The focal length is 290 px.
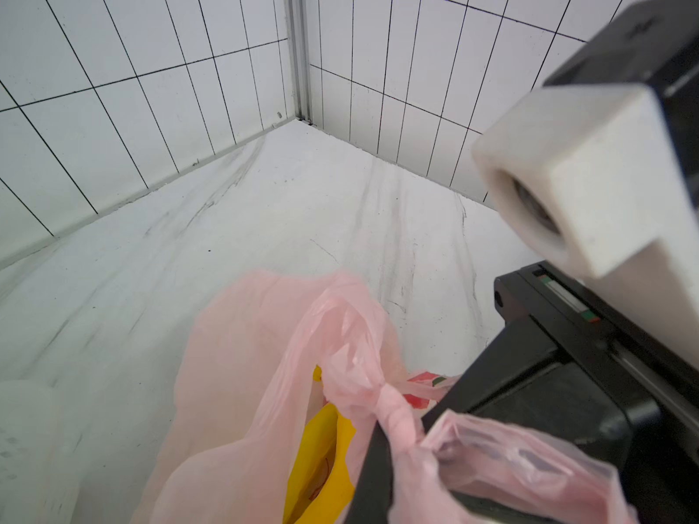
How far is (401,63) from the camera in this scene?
55.8cm

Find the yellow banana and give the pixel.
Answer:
(319,458)

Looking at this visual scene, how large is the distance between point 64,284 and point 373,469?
1.519 ft

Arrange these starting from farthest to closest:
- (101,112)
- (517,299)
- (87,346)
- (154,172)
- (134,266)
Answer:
(154,172) → (101,112) → (134,266) → (87,346) → (517,299)

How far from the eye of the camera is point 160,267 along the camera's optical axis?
1.353 ft

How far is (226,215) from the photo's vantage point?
47.9 cm

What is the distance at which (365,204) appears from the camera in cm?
51.8

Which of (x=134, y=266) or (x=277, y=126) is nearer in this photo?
(x=134, y=266)

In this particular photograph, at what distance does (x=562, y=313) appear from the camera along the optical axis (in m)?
0.099

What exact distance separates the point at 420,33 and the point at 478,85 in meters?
0.134

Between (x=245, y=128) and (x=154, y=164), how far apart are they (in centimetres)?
18.7

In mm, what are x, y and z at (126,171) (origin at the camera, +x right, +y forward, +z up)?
(-342, 503, 132)

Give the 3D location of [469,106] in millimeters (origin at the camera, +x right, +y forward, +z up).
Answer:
(226, 525, 272)

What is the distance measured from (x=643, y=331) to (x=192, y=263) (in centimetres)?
45.0

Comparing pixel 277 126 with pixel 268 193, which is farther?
pixel 277 126

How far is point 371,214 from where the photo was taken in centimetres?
50.1

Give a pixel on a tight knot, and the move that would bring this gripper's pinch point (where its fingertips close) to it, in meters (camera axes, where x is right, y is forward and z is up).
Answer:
[388,398], offset (0.001, -0.003, 0.010)

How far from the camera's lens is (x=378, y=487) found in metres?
0.070

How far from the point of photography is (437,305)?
0.395 meters
